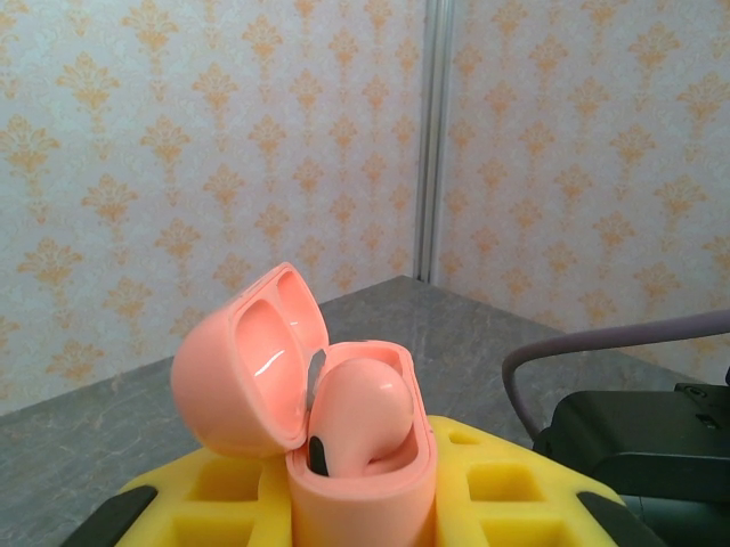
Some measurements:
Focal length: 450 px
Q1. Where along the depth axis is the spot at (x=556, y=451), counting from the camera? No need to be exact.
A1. 18 cm

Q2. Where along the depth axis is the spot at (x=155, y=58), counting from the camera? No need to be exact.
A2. 51 cm

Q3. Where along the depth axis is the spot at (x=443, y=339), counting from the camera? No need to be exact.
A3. 67 cm

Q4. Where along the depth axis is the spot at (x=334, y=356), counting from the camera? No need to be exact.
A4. 9 cm

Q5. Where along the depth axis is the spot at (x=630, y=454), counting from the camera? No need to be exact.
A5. 14 cm

